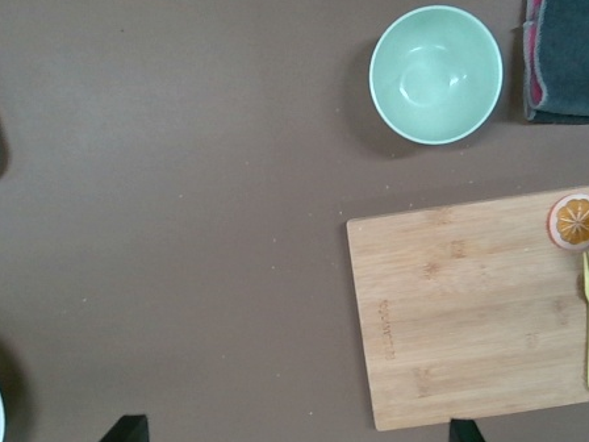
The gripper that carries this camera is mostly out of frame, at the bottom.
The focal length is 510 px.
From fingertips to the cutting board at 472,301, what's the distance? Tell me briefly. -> I estimate 0.403 metres.
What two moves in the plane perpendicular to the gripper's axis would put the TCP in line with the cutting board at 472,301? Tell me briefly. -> Shift 0.157 metres right and 0.043 metres down.
